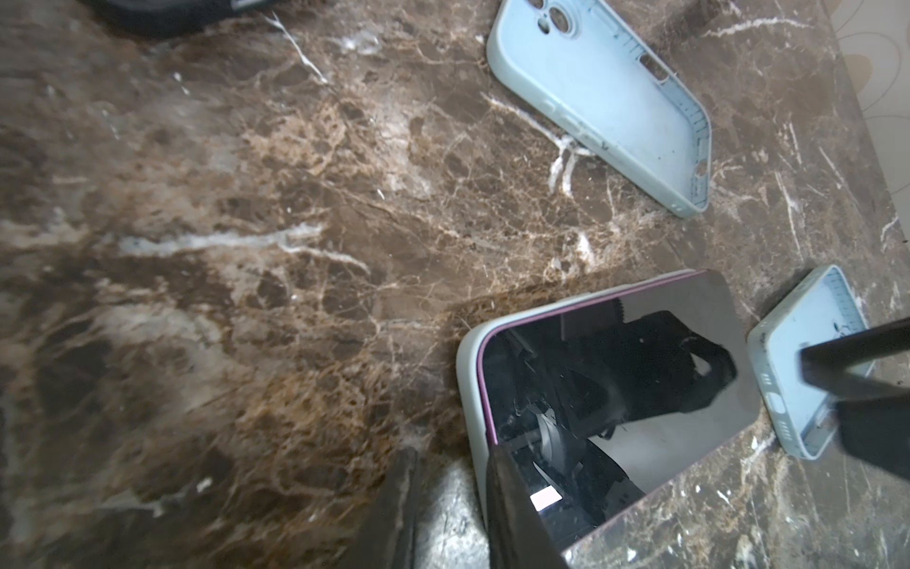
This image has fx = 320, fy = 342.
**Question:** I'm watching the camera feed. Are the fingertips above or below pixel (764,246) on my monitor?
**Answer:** Below.

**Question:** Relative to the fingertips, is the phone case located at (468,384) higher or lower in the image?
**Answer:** Higher.

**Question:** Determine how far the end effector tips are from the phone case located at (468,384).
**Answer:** 2.3 centimeters.

